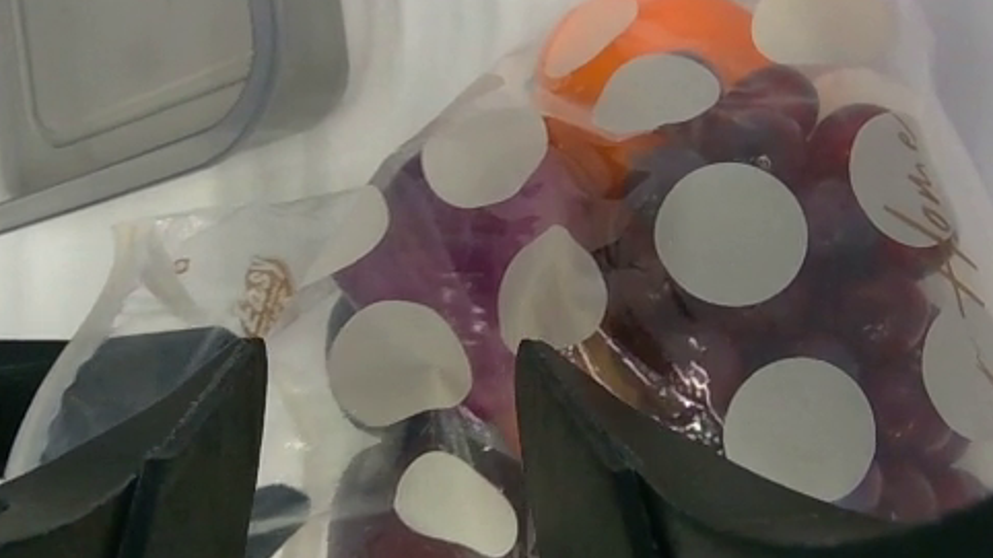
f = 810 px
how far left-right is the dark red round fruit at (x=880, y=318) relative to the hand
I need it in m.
Right by 0.099 meters

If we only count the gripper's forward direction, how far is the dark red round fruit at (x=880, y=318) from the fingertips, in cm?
1.2 centimeters

